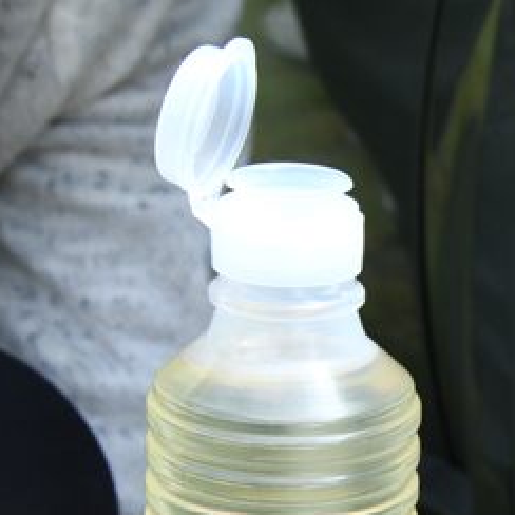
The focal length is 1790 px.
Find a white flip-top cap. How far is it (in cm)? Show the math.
Position in the image: (258, 195)
Edges: (176, 72), (326, 283)
Size in the image = sqrt((326 - 176)**2 + (283 - 72)**2) = 259 px
True size ~ 6.2 cm
Depth = focal length * true size / size in the image = 1790 * 6.2 / 259 = 42.8 cm
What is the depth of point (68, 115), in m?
0.639
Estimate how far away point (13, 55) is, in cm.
60.0
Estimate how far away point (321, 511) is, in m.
0.470
